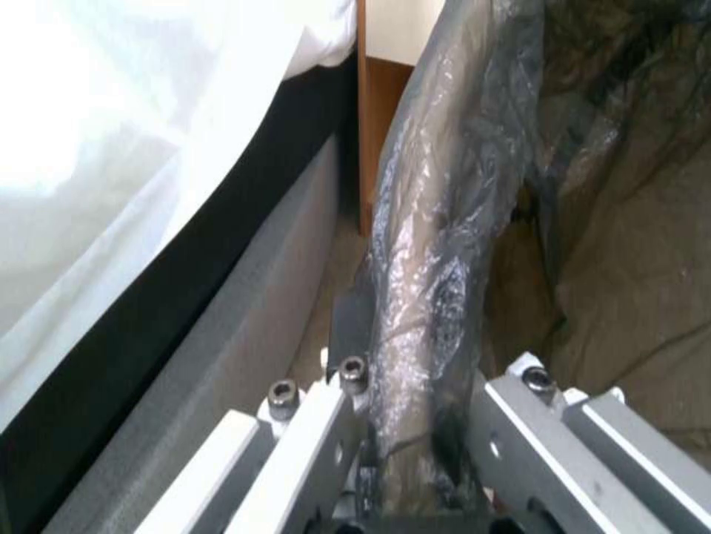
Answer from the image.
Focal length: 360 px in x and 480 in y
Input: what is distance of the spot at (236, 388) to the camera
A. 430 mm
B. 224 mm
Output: A.
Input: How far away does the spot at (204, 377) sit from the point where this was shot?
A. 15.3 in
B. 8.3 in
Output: A.
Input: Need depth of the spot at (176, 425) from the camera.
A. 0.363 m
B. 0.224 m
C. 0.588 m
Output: A.
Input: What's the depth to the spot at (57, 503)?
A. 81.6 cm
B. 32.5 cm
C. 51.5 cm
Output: B.
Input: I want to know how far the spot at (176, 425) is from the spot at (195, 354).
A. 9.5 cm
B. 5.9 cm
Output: B.
